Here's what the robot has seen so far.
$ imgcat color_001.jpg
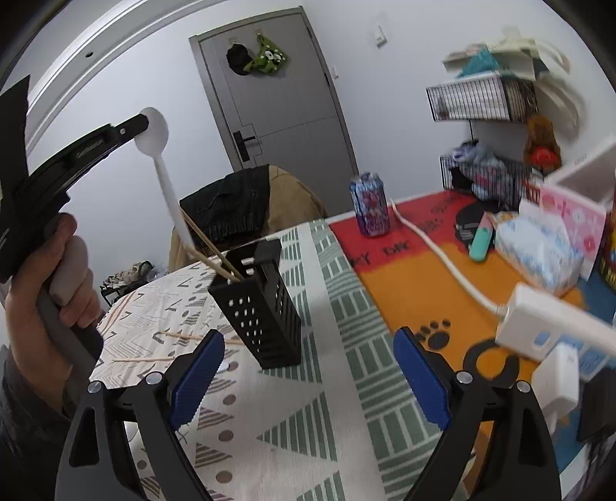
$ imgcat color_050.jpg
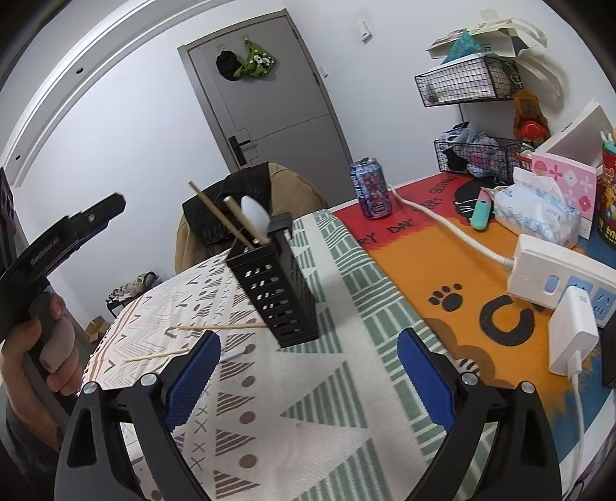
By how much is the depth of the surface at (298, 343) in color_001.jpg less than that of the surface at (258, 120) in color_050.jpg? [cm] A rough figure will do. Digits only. 119
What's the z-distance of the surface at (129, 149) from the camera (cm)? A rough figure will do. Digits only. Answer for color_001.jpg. 129
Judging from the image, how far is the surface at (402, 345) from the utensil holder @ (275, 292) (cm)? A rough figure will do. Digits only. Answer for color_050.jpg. 14
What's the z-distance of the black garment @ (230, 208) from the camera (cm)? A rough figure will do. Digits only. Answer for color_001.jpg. 64
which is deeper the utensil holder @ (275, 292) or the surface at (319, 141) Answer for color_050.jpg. surface at (319, 141)
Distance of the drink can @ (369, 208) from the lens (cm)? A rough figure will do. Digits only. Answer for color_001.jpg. 41
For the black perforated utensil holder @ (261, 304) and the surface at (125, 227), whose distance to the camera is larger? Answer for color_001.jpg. surface at (125, 227)
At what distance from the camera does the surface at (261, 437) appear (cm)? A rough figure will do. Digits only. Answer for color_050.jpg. 17
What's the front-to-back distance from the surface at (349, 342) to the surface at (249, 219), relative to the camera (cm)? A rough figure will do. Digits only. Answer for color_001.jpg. 38
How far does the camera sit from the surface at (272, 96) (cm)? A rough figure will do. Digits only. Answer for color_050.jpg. 138
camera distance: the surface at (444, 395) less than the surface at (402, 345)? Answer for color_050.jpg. yes
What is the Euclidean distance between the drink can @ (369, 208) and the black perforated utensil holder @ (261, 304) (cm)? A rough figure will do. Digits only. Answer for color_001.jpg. 29
